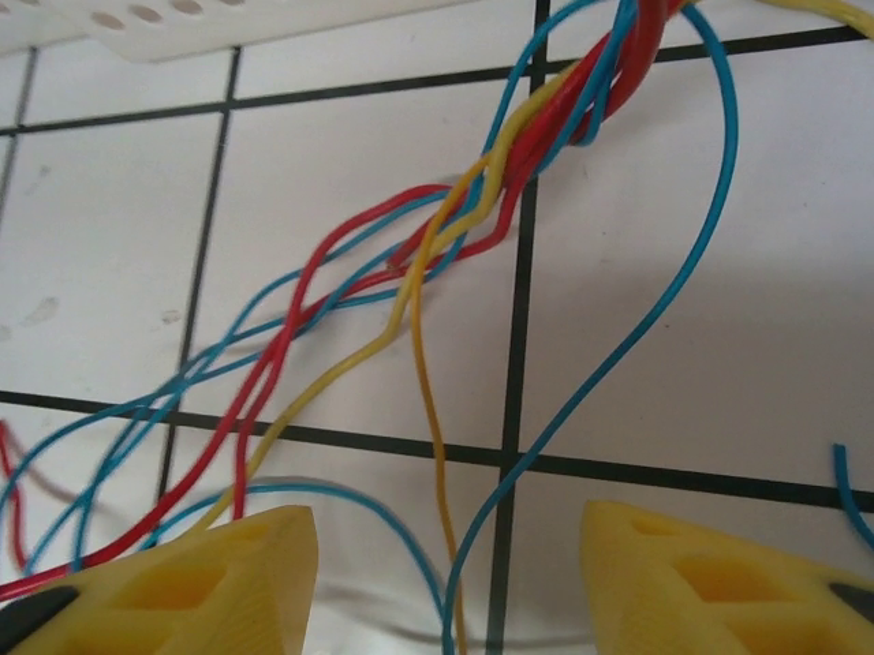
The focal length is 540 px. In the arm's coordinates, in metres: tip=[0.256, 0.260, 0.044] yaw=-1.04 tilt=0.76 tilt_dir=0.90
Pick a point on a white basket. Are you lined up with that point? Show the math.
White basket: at (146, 30)
Going straight down, the gripper lands at: (495, 514)
Offset right in the picture ≈ -0.097 m
Offset up in the picture ≈ 0.143 m
Picture right, in the arm's axes = (cos(yaw), sin(yaw)) = (cos(-1.04), sin(-1.04)) = (0.506, -0.862)
Picture up, in the arm's axes = (-sin(yaw), cos(yaw)) = (0.862, 0.506)
Move = offset right · picture right + offset up · picture up = -0.097 · (0.506, -0.862) + 0.143 · (0.862, 0.506) = (0.074, 0.156) m
New position = tip + move = (0.256, 0.260) + (0.074, 0.156) = (0.330, 0.416) m
Distance to move = √(0.074² + 0.156²) = 0.173 m
Lined up (within 0.02 m)? 0.173 ≥ 0.02, so no
